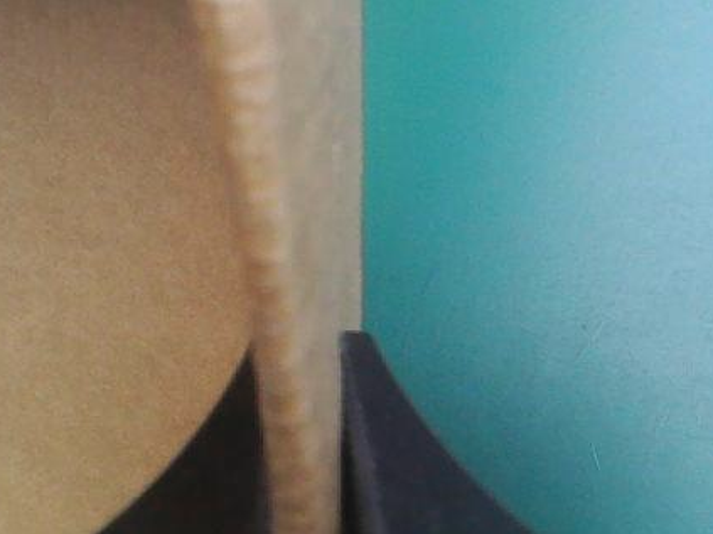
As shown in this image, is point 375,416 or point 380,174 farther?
point 380,174

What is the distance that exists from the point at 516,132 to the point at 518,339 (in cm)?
10.9

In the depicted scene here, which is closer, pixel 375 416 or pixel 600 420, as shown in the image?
pixel 375 416

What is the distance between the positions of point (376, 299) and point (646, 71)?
0.586 feet

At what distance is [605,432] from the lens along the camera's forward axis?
0.387m

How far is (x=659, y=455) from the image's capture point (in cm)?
37.7

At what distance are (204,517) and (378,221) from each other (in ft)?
1.248

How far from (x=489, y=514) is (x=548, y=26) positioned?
0.412 metres

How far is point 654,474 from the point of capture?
1.232ft

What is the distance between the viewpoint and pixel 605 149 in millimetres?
420

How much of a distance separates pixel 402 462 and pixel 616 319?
330 millimetres

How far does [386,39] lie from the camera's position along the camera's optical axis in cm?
48.5

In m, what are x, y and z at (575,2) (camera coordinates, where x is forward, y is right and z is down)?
(0.449, 0.119, -0.144)

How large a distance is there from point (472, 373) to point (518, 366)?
0.071 ft

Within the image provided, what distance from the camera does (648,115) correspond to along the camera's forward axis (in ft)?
1.367

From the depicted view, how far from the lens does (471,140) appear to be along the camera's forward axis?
1.465 feet

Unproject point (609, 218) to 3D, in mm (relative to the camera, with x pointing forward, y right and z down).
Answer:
(410, 121, -24)

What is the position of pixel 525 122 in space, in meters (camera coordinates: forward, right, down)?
(0.439, 0.088, -0.076)

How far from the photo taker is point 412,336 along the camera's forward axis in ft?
1.406

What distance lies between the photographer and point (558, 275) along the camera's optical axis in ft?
1.350
